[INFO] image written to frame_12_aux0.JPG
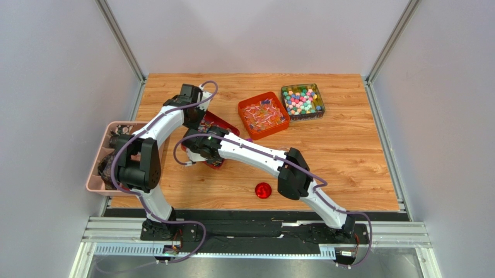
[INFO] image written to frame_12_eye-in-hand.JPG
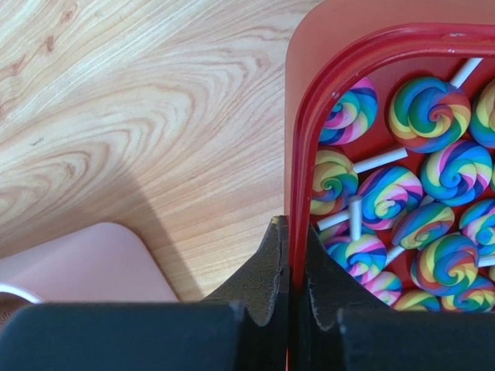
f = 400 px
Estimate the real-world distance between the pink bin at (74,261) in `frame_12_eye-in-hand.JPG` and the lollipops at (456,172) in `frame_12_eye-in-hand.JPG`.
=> Approx. 203 millimetres
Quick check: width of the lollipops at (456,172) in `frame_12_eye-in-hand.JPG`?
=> Approx. 28 millimetres
